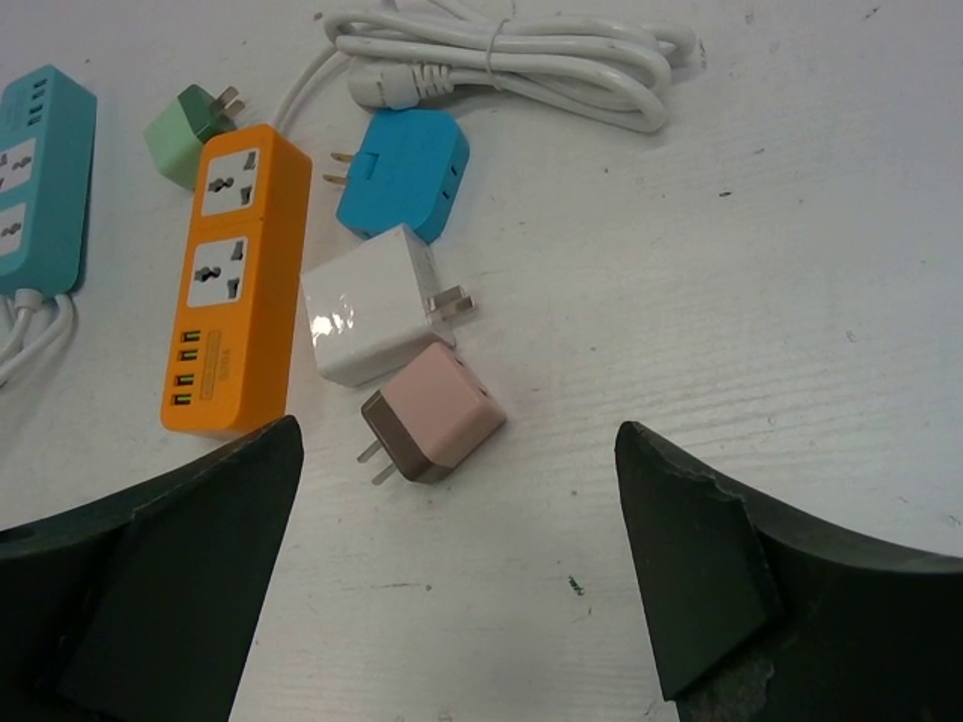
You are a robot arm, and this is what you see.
[request] Along the gripper's pointing direction, would the orange power strip lie beyond a 0.06 meters advance?
[reply] Yes
[request] Along the gripper's pointing direction, would the green adapter near 188,134 lie beyond a 0.5 meters advance?
[reply] No
[request] Along the gripper's pointing direction, would the rose-brown adapter near 438,414 lie beyond a 0.02 meters advance?
[reply] Yes
[request] Along the gripper's pointing direction, would the blue adapter near 404,172 lie beyond a 0.39 meters advance?
[reply] No
[request] Along the gripper's pointing direction, would the white adapter near 369,322 lie beyond a 0.2 meters advance?
[reply] No
